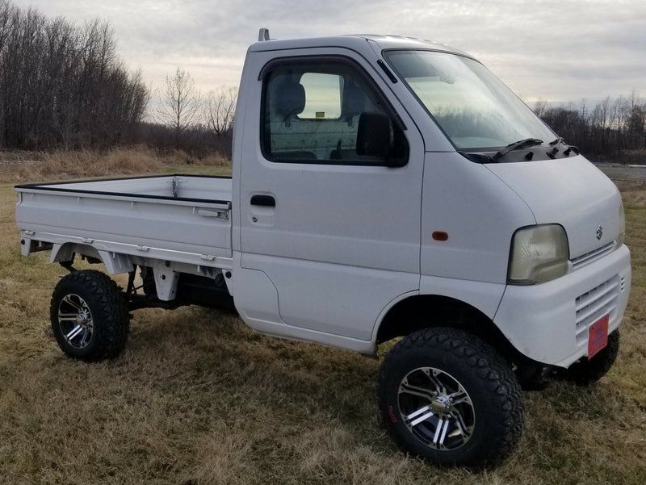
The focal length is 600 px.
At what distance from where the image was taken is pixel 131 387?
4.39m

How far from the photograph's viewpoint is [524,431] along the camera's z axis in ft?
12.3

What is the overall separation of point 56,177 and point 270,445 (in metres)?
21.0

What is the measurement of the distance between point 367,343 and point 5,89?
47.7 m

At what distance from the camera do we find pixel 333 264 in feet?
11.6

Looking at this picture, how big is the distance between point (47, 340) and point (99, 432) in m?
1.92

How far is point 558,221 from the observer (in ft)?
9.98

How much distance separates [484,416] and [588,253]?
108cm

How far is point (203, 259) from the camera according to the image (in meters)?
4.12

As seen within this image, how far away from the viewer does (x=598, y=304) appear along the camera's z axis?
3.41 meters

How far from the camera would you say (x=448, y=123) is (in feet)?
10.8

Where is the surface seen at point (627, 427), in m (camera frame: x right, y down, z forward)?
(1.93, 1.17, 3.84)

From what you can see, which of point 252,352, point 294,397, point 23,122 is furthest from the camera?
point 23,122

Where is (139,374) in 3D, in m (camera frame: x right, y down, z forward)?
(-1.40, 1.01, 4.62)

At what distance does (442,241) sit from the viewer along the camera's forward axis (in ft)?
10.3

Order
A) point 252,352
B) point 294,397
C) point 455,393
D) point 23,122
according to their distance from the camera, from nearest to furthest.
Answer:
1. point 455,393
2. point 294,397
3. point 252,352
4. point 23,122

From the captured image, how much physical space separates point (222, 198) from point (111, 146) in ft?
109

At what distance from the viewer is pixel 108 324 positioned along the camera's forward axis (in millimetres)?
4711

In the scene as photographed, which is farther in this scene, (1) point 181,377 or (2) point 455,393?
(1) point 181,377

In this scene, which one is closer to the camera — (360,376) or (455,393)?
(455,393)

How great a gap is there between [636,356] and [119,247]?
4.22 metres

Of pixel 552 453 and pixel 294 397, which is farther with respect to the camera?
pixel 294 397

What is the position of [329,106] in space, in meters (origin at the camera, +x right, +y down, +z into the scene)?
(0.04, -0.80, 3.54)
